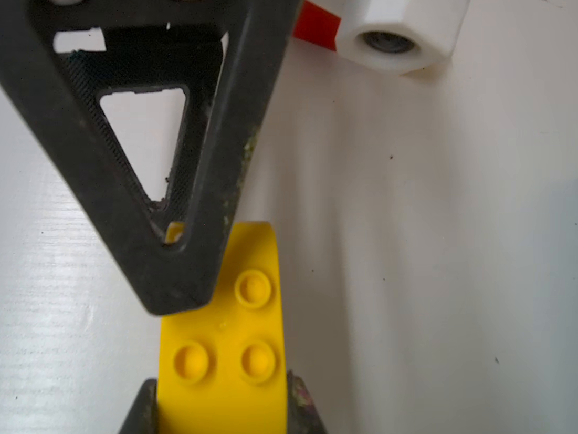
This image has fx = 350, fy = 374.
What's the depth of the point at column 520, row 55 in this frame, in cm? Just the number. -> 29.0
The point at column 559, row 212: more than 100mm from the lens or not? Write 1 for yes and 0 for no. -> 1
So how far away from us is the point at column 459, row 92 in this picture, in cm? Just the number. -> 26.5
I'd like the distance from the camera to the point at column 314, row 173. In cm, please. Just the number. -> 22.0
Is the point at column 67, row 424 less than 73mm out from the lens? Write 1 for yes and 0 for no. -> 0
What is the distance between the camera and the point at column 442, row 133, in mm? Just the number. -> 251
